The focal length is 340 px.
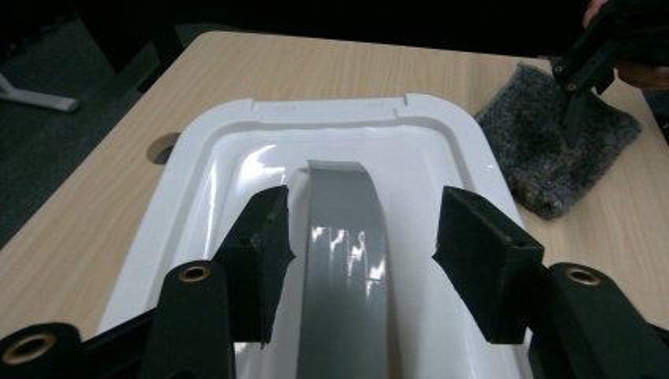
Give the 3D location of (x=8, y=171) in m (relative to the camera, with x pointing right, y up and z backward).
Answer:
(-1.241, 0.070, -1.296)

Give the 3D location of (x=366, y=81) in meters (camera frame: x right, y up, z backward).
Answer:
(0.041, 0.138, -0.436)

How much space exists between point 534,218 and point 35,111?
196.6cm

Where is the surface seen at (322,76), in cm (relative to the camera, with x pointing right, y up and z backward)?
(-1.5, 14.7, -44.6)

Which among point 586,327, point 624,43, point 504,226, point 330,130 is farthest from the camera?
point 624,43

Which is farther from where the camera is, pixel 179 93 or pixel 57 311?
pixel 179 93

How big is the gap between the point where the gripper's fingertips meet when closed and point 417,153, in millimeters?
83

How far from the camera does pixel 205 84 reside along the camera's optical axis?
0.446 meters

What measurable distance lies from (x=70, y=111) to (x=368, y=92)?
1617mm

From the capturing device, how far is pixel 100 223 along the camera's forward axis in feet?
1.044

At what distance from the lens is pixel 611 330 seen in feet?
0.166

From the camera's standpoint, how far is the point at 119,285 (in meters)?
0.138

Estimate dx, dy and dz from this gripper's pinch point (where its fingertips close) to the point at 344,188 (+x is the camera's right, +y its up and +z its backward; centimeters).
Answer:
(-0.6, 0.8, -0.7)

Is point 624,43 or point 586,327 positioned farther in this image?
point 624,43

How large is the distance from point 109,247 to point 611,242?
1.420ft

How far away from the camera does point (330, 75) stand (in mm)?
447

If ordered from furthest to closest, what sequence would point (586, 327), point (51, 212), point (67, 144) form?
point (67, 144)
point (51, 212)
point (586, 327)

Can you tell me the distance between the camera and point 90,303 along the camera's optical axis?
0.889 ft

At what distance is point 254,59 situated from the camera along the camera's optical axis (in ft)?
1.565

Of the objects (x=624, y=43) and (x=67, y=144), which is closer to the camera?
(x=624, y=43)

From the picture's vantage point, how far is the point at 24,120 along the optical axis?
57.99 inches

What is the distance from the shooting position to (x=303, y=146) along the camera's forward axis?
0.195 meters

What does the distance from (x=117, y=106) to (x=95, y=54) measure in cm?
53.7

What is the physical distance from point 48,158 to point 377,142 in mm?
1616

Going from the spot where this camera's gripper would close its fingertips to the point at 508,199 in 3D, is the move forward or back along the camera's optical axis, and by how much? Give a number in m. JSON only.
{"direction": "forward", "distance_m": 0.037}

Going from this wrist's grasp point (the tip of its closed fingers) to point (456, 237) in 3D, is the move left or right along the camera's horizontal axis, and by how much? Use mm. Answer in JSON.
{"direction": "right", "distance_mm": 22}

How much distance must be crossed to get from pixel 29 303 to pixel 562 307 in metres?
0.363
